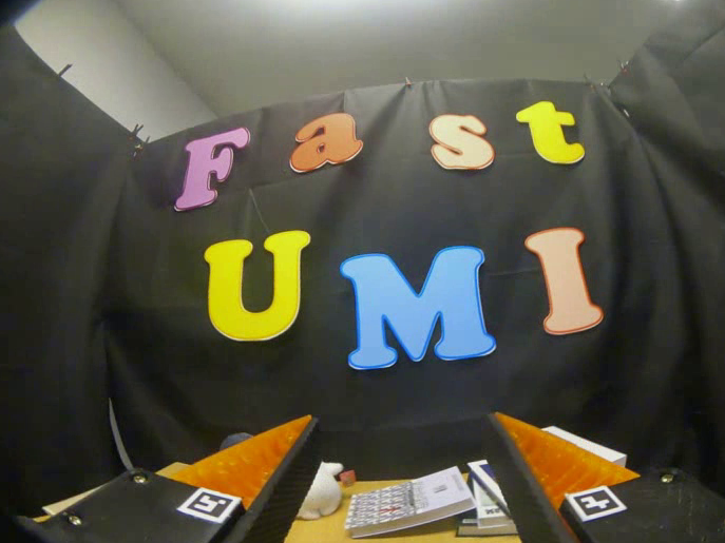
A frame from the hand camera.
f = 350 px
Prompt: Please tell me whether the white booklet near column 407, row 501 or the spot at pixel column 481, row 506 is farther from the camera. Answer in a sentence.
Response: Between the white booklet near column 407, row 501 and the spot at pixel column 481, row 506, the one lying at greater depth is the white booklet near column 407, row 501.

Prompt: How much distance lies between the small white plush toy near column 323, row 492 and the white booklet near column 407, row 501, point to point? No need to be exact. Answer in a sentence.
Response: The estimated distance from the white booklet near column 407, row 501 to the small white plush toy near column 323, row 492 is 0.17 m.

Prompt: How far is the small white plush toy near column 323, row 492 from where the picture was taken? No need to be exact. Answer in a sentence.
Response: The distance between the camera and the small white plush toy near column 323, row 492 comes out to 0.54 m.

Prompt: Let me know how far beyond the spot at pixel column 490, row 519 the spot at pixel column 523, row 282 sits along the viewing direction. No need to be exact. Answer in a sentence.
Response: Compared with the spot at pixel column 490, row 519, the spot at pixel column 523, row 282 is farther from the lens by 0.38 m.

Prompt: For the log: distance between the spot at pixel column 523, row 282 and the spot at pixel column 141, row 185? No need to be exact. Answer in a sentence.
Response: Going straight from the spot at pixel column 523, row 282 to the spot at pixel column 141, row 185 covers 1.32 m.

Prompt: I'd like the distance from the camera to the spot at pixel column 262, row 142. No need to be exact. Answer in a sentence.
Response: The distance between the lens and the spot at pixel column 262, row 142 is 1.03 m.

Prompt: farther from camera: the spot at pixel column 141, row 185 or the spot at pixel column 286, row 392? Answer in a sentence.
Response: Comparing the spot at pixel column 141, row 185 with the spot at pixel column 286, row 392, the object at greater depth is the spot at pixel column 141, row 185.

